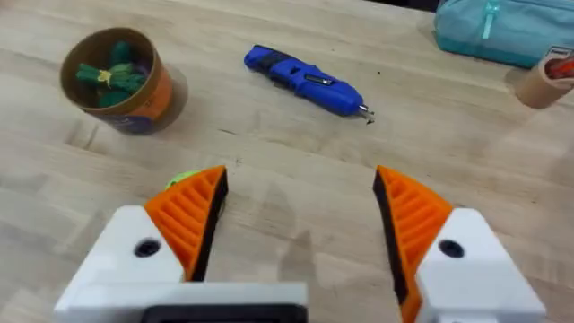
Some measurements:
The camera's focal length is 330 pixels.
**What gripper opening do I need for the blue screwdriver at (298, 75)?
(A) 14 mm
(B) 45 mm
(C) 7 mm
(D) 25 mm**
B

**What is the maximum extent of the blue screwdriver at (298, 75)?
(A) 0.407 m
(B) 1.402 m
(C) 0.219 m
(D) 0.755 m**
C

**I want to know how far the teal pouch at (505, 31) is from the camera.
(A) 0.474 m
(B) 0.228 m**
A

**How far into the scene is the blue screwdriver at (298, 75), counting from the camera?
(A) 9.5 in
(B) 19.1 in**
B

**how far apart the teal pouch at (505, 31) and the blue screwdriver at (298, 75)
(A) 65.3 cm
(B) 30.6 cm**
B

